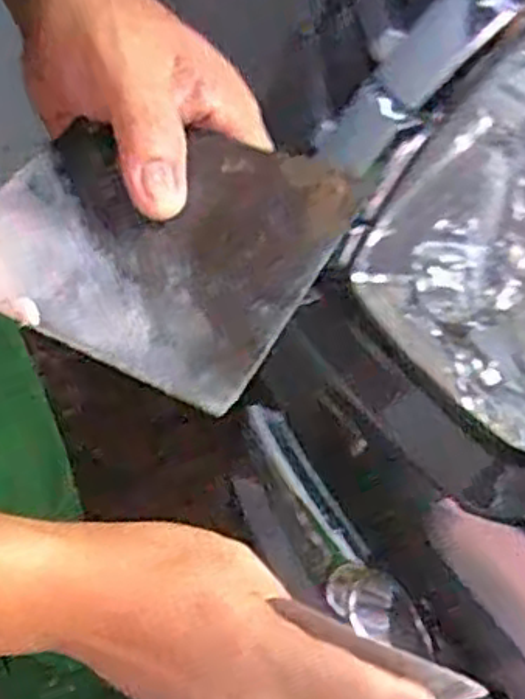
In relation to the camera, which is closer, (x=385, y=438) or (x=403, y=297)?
(x=385, y=438)

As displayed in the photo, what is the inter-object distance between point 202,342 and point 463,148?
388 mm

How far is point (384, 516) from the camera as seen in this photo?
1.805 feet

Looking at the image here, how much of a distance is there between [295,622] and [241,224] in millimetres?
161

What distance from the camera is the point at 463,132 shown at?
614mm

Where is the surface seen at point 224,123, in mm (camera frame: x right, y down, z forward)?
(-14, -78, 331)

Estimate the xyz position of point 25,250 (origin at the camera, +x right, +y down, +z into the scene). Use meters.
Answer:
(-0.084, -0.034, 0.321)

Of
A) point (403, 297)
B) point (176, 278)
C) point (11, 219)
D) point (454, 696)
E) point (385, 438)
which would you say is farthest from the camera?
point (403, 297)

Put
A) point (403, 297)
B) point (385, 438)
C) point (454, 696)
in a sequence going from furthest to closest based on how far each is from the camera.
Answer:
point (403, 297) → point (385, 438) → point (454, 696)

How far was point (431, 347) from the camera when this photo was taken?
0.650 metres

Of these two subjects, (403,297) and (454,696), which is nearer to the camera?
(454,696)

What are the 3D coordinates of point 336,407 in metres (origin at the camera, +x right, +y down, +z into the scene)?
(0.050, 0.040, 0.597)

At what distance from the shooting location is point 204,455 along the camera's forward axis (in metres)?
0.817

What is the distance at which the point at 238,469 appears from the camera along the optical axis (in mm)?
803

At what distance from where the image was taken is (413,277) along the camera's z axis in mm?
671

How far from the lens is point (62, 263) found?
1.022 feet

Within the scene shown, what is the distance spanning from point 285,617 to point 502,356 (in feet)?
0.970

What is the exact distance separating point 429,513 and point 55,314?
0.963 ft

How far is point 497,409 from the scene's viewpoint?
589 mm

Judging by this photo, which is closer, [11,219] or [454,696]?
[11,219]

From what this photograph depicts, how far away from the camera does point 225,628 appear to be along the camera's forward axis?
340 mm

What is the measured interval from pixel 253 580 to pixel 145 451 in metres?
0.482

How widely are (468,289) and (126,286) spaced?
0.369 metres
